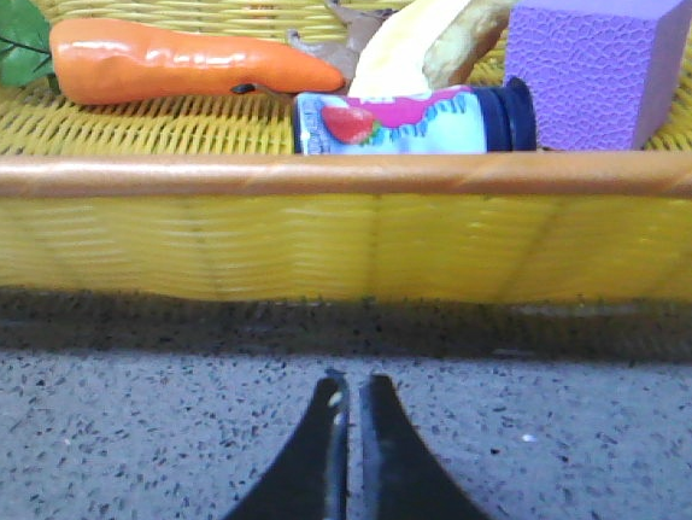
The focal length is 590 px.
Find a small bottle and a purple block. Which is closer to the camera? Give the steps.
Small bottle: pixel (459, 118), depth ≈ 19.2 cm
Purple block: pixel (593, 46), depth ≈ 23.8 cm
Comparison: 19.2 < 23.8
Closer to the camera: small bottle
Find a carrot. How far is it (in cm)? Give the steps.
Position in the image: (109, 59)
Edge pixels: (52, 61), (322, 61)
Apparent size = 322 - 52 = 270 px
Physical size ≈ 12.8 cm
Depth = focal length × physical size / apparent size = 590 × 12.8 / 270 = 28.0 cm
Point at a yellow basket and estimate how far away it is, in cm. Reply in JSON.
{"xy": [130, 197], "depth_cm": 12.6}
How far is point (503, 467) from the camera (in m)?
0.15
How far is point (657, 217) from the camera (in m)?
0.13
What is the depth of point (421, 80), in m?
0.25
